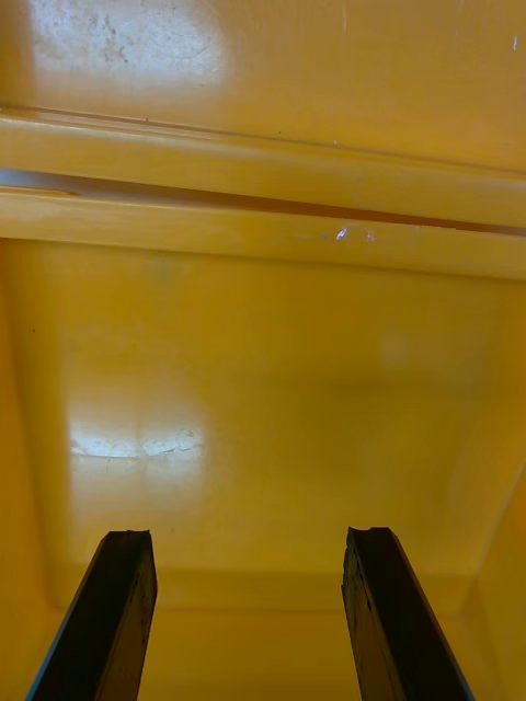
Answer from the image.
[INFO] distance camera to the spot at pixel [334, 357]: 9.0 inches.
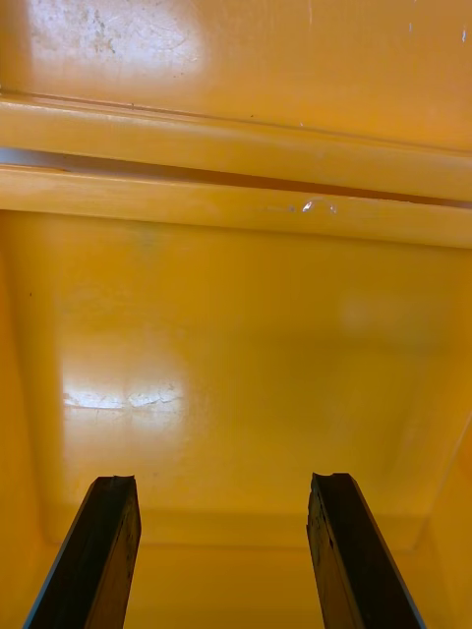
[INFO] distance camera to the spot at pixel [416, 587]: 11.6 inches.
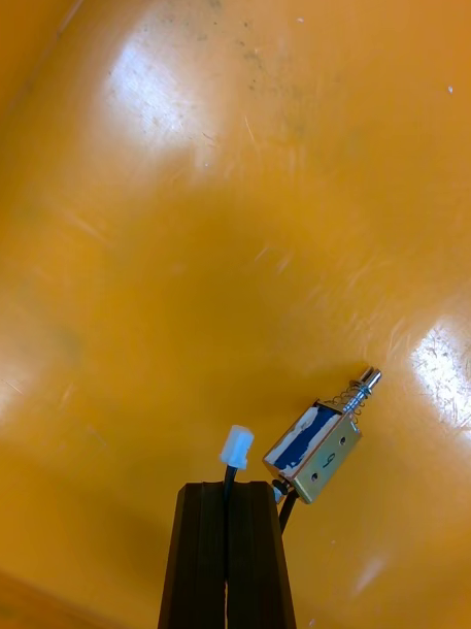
[INFO] distance camera to the spot at pixel [329, 599]: 7.4 inches.
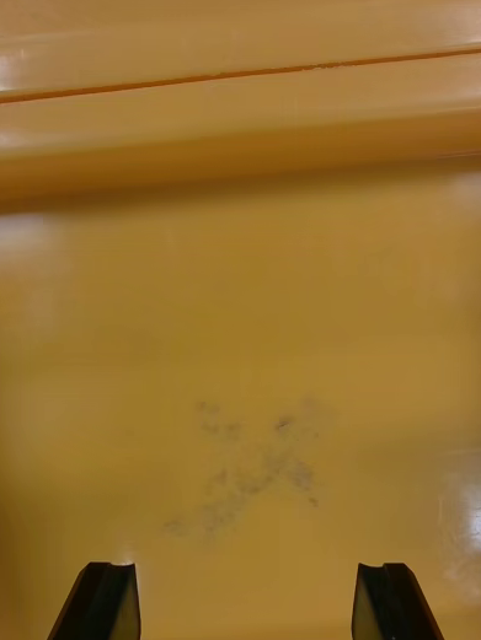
[INFO] distance camera to the spot at pixel [290, 100]: 5.4 inches.
